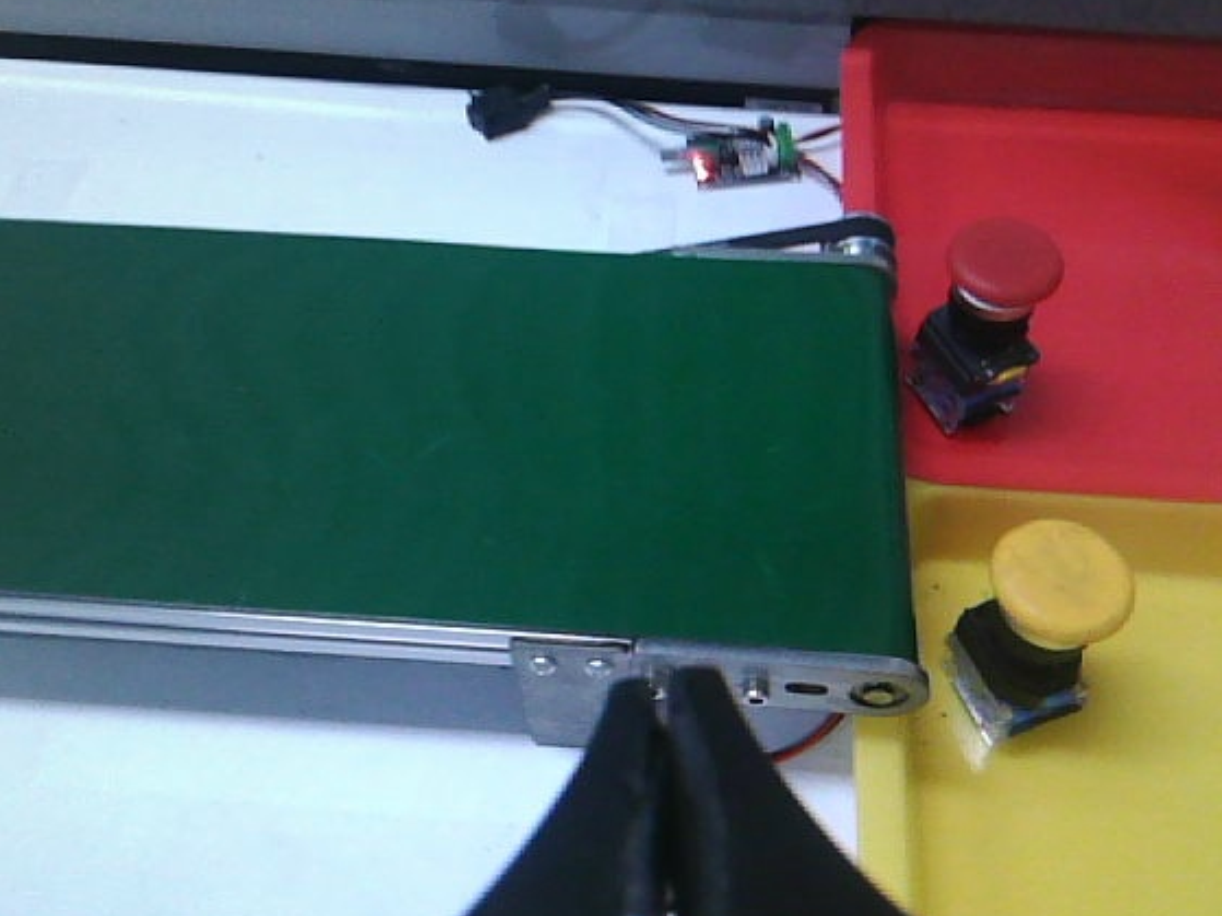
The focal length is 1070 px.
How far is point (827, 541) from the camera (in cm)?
30.9
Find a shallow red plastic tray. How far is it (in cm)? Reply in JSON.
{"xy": [1190, 171], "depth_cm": 49.8}
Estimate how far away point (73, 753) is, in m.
0.35
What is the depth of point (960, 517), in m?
0.37
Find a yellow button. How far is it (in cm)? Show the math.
Pixel: (1063, 586)
Opposite edges: (993, 584), (1133, 584)
Apparent size = 1133 - 993 = 140 px
Physical size ≈ 3.7 cm
Distance = focal length * physical size / apparent size = 1070 * 3.7 / 140 = 28.3 cm
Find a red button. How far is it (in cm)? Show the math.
Pixel: (1004, 261)
Opposite edges: (954, 241), (1056, 285)
Apparent size = sqrt((1056 - 954)^2 + (285 - 241)^2) = 111 px
Physical size ≈ 3.6 cm
Distance = focal length * physical size / apparent size = 1070 * 3.6 / 111 = 34.7 cm
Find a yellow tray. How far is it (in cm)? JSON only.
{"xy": [1150, 851], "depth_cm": 32.5}
